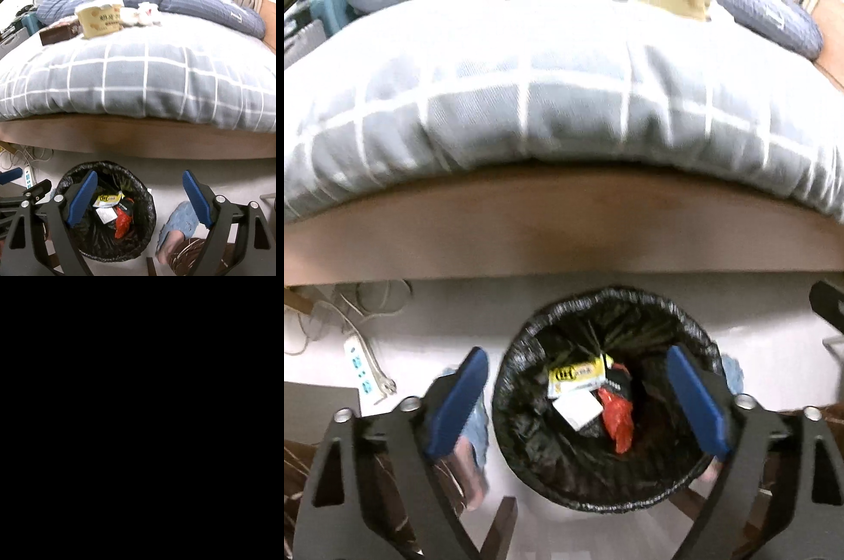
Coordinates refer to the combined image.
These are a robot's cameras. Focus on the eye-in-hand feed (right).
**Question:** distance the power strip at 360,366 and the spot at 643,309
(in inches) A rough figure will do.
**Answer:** 25

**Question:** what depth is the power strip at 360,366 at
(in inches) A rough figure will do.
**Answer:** 18

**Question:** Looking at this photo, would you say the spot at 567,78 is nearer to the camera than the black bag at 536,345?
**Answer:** yes

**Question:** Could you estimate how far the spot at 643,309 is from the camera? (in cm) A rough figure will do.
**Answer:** 32

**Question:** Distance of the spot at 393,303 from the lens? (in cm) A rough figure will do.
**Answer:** 55

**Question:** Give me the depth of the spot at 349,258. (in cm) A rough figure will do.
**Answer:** 24

